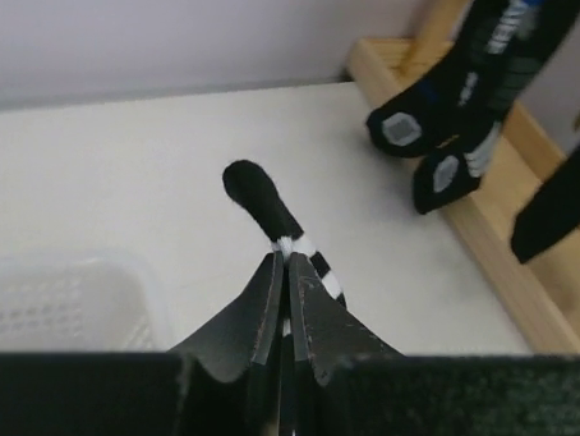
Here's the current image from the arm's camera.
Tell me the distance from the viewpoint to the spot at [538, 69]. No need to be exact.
It's roughly 48 centimeters from the lens.

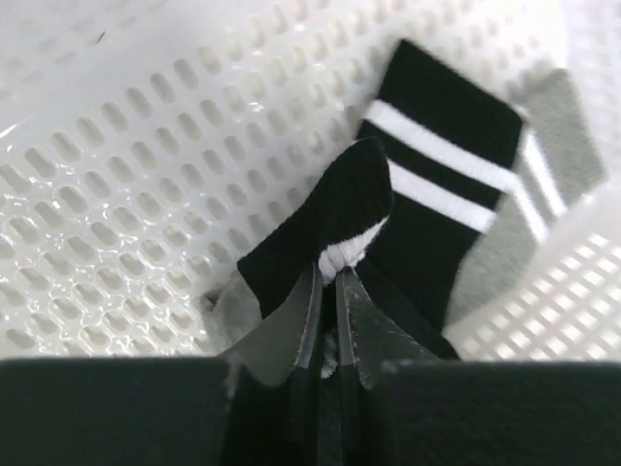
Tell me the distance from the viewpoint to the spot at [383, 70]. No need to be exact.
It's roughly 18 centimeters from the lens.

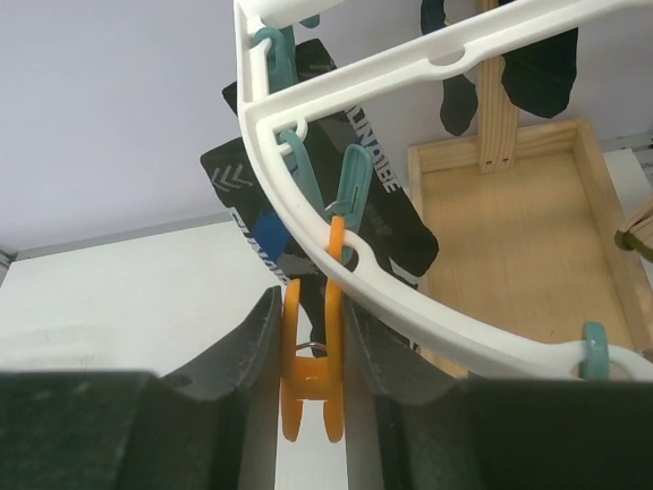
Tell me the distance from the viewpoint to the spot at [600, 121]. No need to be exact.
It's roughly 62 centimeters from the lens.

